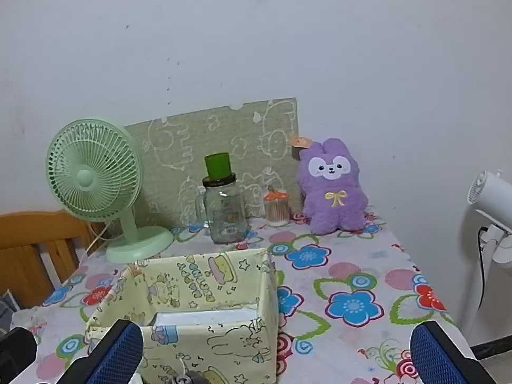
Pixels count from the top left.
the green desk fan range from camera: 53.0 cm
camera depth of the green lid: 63.8 cm
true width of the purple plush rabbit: 12.0 cm
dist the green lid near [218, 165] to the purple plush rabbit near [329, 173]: 23.1 cm
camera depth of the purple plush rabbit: 66.9 cm
